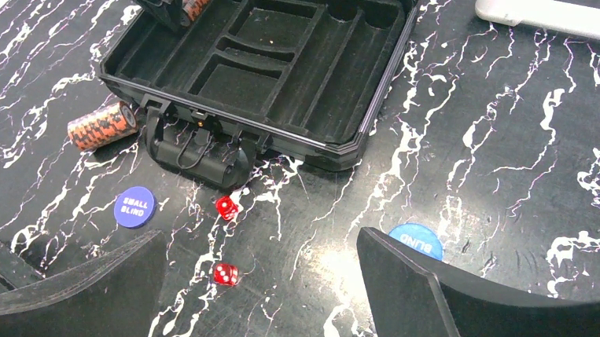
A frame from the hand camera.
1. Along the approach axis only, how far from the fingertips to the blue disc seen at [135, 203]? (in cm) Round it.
15 cm.
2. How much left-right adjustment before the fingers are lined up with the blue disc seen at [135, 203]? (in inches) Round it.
Left: 5 in.
